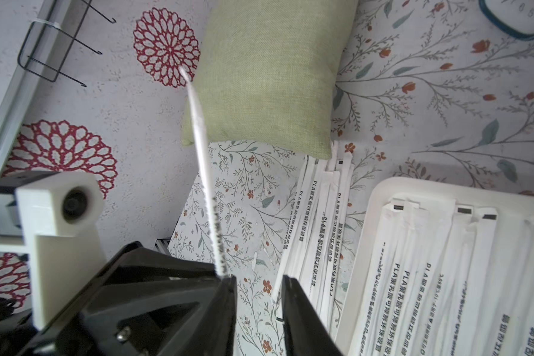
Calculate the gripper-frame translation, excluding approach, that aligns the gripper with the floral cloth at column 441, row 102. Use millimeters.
Right: 228 millimeters, then up: 52 millimeters.
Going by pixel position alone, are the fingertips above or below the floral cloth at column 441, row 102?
Below.
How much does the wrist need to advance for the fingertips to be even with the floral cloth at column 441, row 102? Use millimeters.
Roughly 202 millimeters.
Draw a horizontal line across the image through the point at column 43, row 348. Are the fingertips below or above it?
Above.
